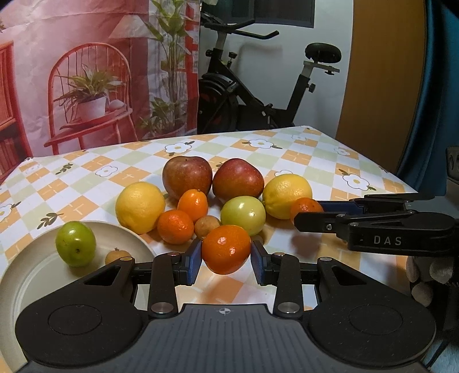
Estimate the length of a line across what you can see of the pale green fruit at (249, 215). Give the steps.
Real span ≈ 4.7 cm
Edges: (223, 205), (265, 222)
Apparent span = √((265 - 223)² + (222 - 205)²) = 45 px
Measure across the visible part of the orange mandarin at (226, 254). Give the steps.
Real span ≈ 3.5 cm
Edges: (226, 225), (226, 274)
Apparent span = 274 - 225 = 49 px
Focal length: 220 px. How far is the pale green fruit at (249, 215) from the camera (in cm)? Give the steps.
Distance = focal length × real span / apparent span = 220 × 4.7 / 45 = 23.0 cm
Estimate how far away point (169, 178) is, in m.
0.255
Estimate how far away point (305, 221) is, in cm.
18.8
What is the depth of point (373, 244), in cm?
12.0
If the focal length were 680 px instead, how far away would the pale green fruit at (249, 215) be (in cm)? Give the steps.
Distance = focal length × real span / apparent span = 680 × 4.7 / 45 = 71.0 cm
